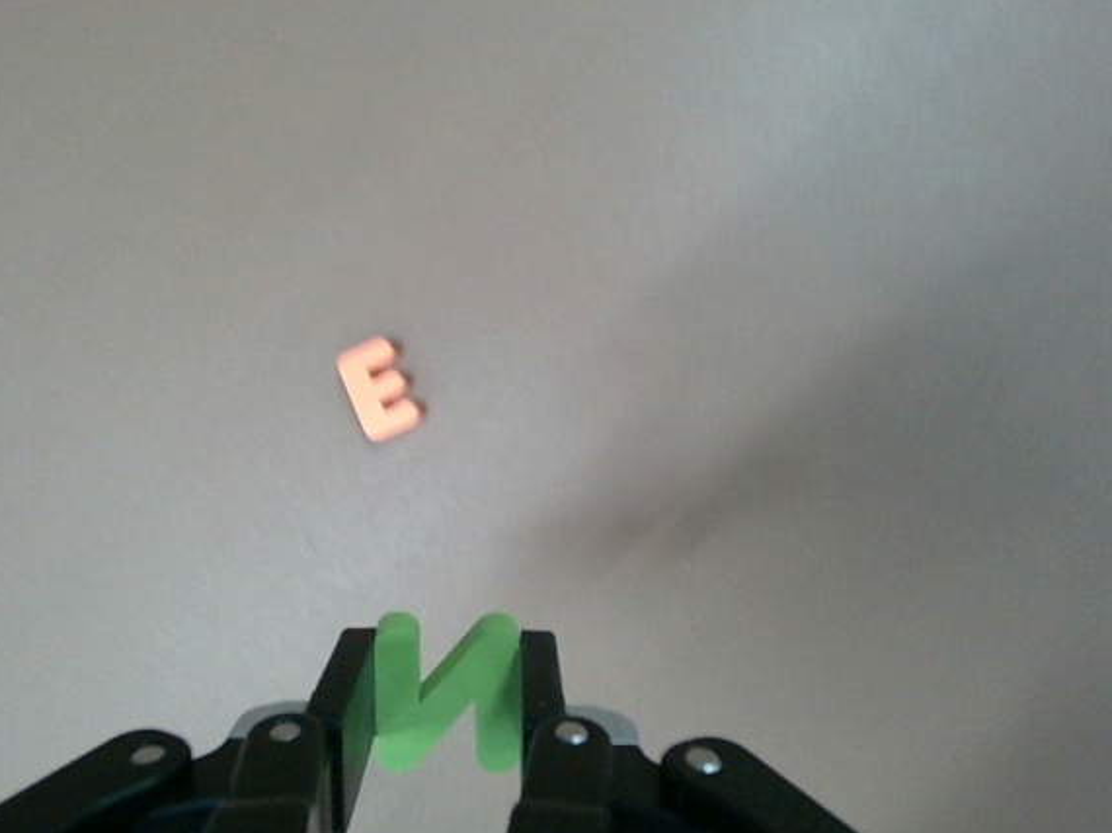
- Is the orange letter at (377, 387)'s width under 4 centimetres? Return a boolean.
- True
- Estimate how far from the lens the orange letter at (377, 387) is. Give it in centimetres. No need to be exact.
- About 26 centimetres.
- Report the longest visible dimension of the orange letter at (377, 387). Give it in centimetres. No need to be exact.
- About 3 centimetres.
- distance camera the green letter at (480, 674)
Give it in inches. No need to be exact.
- About 6 inches.
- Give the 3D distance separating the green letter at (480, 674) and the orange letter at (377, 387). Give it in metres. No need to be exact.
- About 0.13 metres.
